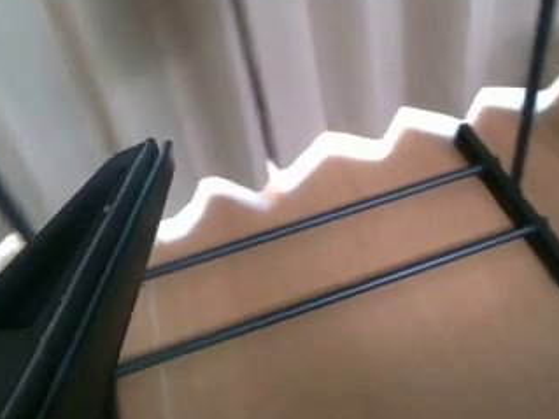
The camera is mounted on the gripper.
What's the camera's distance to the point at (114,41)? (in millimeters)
873 millimeters.
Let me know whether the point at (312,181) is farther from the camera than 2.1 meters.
No.
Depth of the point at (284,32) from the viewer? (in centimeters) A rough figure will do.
96 centimeters.
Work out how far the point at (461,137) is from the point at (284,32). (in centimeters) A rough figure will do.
44 centimeters.
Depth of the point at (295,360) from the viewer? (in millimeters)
905 millimeters.
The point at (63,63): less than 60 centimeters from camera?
No.
